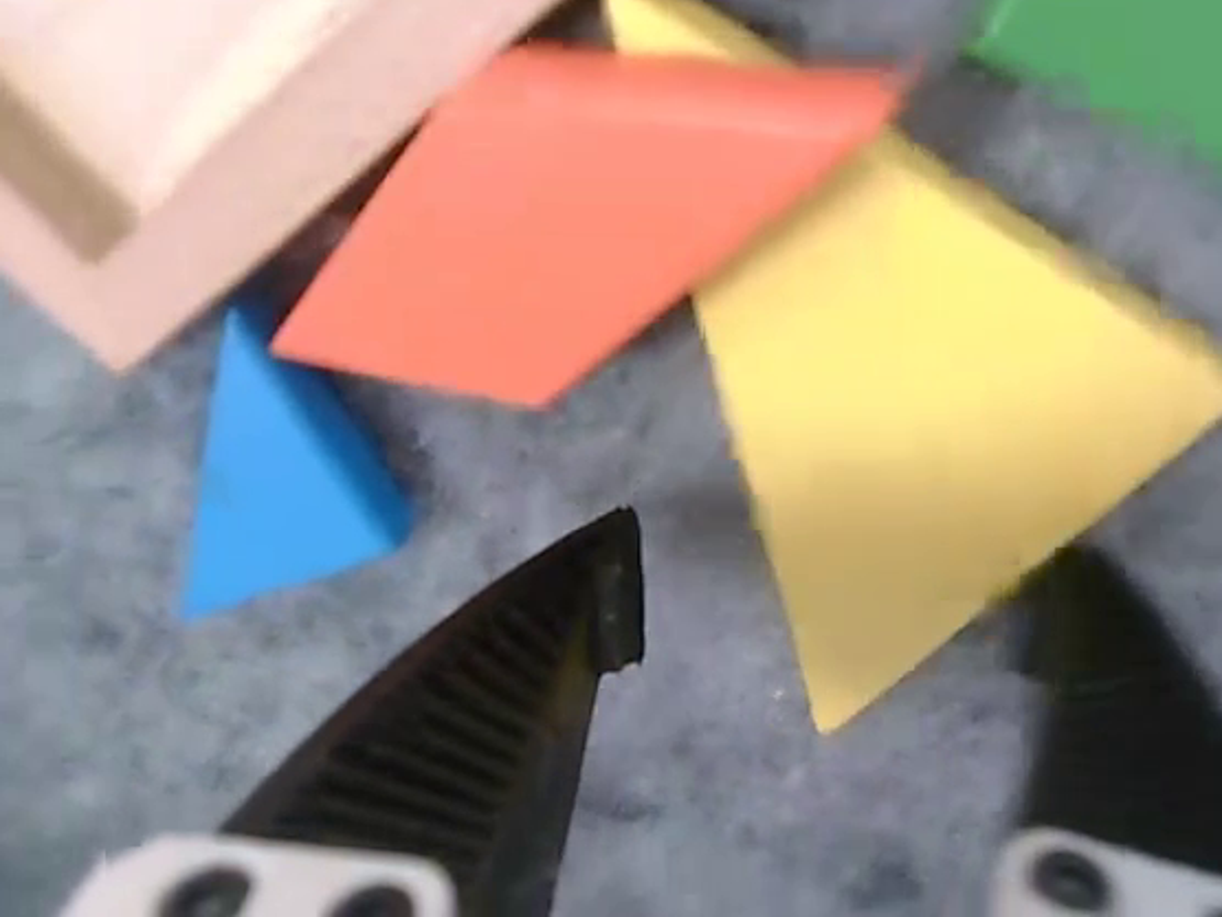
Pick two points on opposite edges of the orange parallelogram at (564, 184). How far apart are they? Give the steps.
Actual size ≈ 2.7 cm
Edge pixels: (477, 74), (663, 308)
Size in pixels = √((663 - 477)² + (308 - 74)²) = 299 px
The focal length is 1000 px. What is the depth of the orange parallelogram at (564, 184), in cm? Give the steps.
Distance = focal length × actual size / size in pixels = 1000 × 2.7 / 299 = 9.0 cm
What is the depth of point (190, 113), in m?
0.107
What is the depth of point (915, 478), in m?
0.108
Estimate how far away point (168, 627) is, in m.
0.148
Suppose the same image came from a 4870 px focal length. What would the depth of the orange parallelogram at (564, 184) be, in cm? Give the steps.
Distance = focal length × actual size / size in pixels = 4870 × 2.7 / 299 = 44.0 cm
